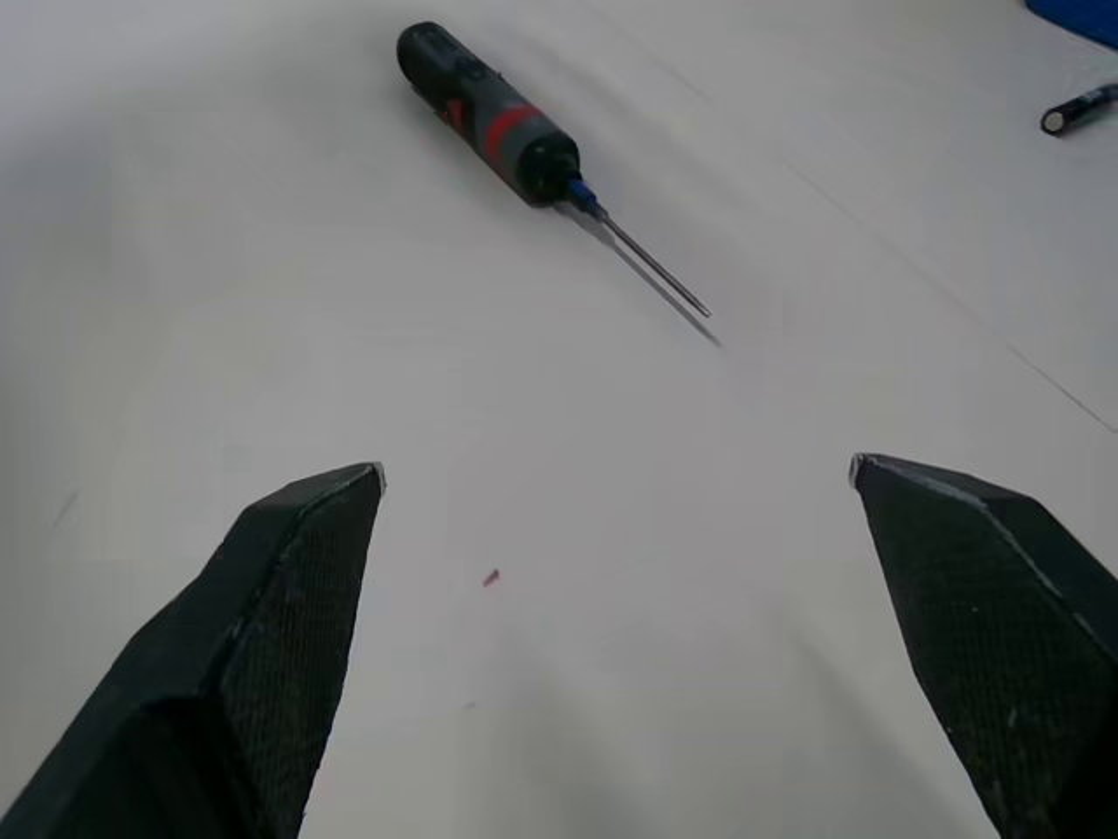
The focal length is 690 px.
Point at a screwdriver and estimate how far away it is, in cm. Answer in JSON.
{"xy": [533, 156], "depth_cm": 31.1}
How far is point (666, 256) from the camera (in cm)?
30.4
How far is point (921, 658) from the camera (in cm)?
8.4
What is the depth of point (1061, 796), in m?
0.062
